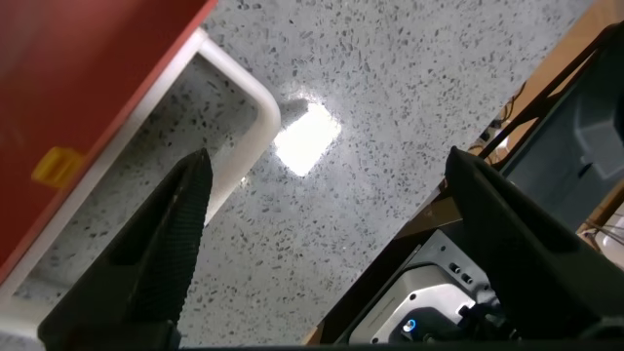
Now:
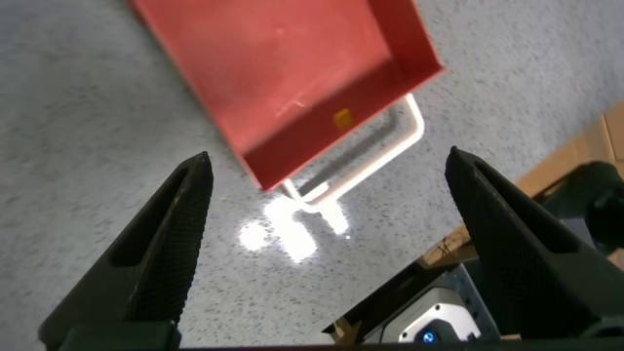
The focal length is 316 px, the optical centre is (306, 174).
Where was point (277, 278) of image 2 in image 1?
out of view
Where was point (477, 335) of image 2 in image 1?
[471, 306]
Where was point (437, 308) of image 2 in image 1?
[412, 298]
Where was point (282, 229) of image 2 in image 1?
hidden
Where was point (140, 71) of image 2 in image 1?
out of view
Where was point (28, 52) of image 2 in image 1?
out of view
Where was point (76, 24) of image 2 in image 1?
out of view
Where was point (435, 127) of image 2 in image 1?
[330, 73]
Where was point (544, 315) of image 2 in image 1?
on the gripper
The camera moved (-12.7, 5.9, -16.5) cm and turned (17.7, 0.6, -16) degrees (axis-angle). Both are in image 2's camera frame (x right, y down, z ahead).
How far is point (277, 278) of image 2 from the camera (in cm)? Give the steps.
Match in image 1: out of view, so can't triangulate
Estimated depth ≈ 32.2 cm
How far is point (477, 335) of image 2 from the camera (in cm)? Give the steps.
Match in image 1: (471, 306)
Lens distortion: small
Without the rotation = (471, 306) rotated by (-17.7, -0.6, 16) degrees = (437, 495)
Parallax in y = 495 − 335 = 160 px
Pixels from centre = 495 − 174 = 321 px
Depth = (focal length × move down − pixels from centre × move ahead) ÷ parallax = (316 × 5.9 − 321 × (-16.5)) ÷ 160 = (1864.4 − (-5296.5)) ÷ 160 = 7160.9 ÷ 160 = 44.8 cm
